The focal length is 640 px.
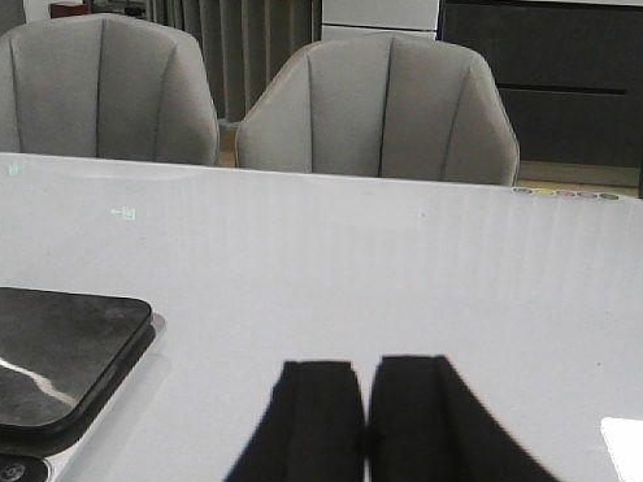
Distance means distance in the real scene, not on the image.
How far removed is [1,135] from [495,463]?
1.257 metres

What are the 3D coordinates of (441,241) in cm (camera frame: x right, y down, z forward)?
(12.9, 0.0, 68.4)

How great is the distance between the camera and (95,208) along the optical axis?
2.451 ft

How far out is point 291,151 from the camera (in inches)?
45.09

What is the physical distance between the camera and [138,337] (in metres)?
0.432

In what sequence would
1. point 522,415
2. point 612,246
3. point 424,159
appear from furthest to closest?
1. point 424,159
2. point 612,246
3. point 522,415

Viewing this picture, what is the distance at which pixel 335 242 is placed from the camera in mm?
674

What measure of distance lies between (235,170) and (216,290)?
35.6cm

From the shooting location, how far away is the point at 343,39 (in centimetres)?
118.6

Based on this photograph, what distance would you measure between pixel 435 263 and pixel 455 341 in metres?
0.142

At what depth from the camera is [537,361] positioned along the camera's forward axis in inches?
18.84

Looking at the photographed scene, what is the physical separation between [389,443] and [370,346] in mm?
400

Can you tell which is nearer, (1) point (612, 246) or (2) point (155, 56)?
(1) point (612, 246)

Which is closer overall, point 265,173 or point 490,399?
point 490,399

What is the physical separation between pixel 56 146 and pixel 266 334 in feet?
2.880

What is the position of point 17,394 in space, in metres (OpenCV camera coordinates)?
(-0.170, 0.086, 0.372)

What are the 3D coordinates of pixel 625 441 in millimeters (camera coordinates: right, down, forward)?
(192, 126, 401)

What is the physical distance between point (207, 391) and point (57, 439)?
10.6 centimetres

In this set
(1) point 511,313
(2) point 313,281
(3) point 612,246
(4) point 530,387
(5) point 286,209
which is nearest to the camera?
(4) point 530,387

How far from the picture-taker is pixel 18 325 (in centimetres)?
43.8

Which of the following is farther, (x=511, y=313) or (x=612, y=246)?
(x=612, y=246)

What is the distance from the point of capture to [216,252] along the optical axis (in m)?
0.643

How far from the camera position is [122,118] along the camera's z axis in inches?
47.39
